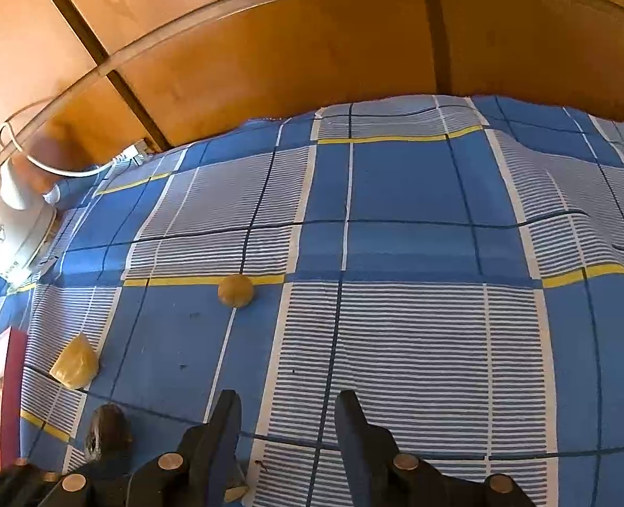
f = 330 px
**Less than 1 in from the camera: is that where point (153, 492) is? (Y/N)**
N.

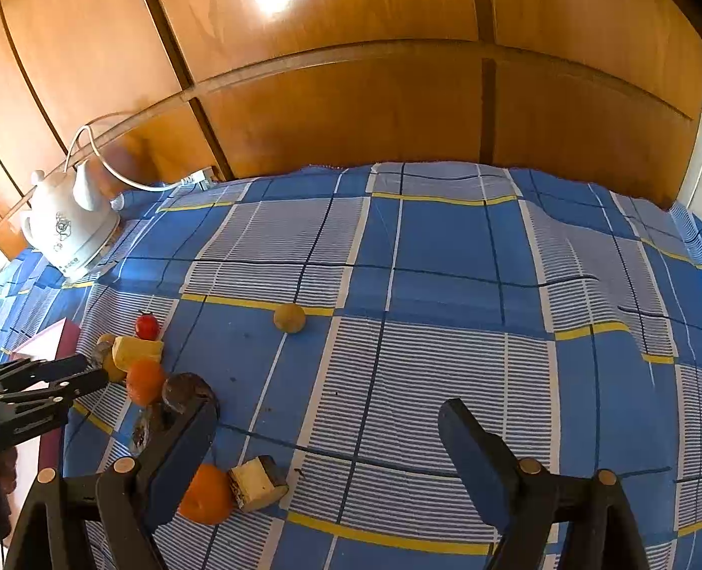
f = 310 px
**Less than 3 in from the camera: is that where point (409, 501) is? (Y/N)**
N.

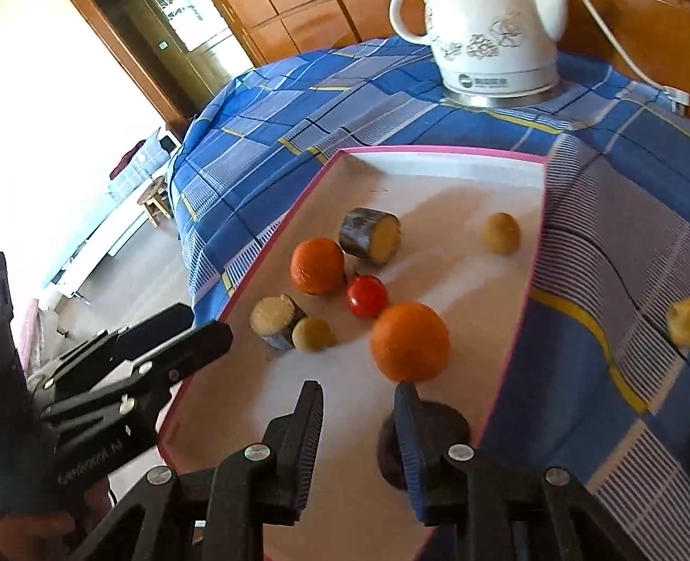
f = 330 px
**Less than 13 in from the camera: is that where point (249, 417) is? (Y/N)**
Y.

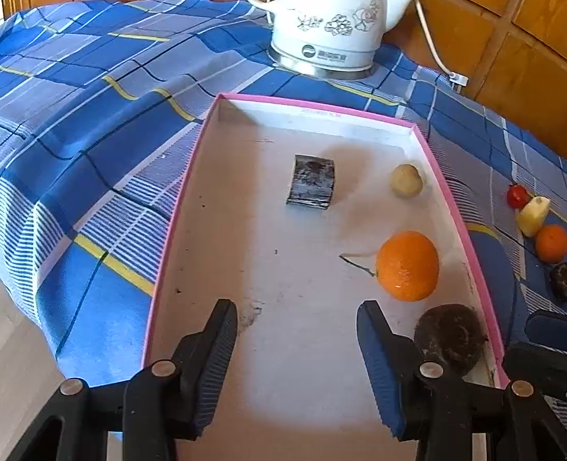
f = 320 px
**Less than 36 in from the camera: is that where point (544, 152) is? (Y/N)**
Y.

